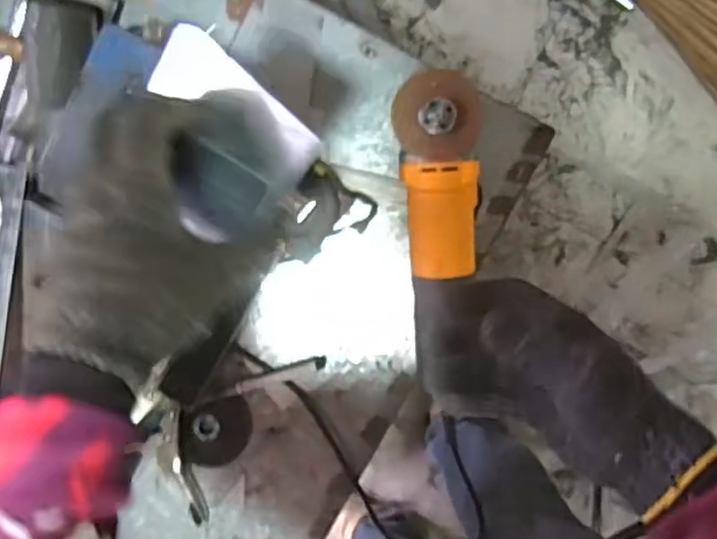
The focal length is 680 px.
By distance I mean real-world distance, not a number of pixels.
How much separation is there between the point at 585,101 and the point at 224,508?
853mm

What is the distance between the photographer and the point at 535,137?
629mm

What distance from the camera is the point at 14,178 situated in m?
0.500

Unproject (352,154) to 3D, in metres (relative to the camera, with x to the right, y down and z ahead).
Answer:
(-0.006, -0.110, 0.642)

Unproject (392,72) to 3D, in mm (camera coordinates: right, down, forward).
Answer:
(32, -189, 638)

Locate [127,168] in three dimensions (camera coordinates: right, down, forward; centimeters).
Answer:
(-12.2, -5.4, 35.4)

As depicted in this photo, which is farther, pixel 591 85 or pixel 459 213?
pixel 591 85

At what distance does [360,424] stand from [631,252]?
0.674m

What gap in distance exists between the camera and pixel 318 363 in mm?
669

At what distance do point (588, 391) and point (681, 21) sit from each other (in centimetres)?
89.5

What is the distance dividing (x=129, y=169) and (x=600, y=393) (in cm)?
28.3

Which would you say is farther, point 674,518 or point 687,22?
point 687,22

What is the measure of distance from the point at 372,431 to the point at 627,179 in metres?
0.704

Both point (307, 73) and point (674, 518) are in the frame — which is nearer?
point (674, 518)

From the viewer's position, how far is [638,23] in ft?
3.595

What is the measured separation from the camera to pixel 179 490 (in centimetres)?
70.5

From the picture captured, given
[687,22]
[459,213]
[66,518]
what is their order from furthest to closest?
[687,22] > [459,213] > [66,518]

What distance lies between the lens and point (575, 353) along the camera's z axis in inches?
15.20

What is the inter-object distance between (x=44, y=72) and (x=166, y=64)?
28.4 centimetres

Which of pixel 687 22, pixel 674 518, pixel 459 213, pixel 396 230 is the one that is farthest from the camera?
pixel 687 22

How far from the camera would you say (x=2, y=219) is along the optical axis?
1.605 ft

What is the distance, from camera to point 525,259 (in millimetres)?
1159

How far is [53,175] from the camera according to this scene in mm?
516
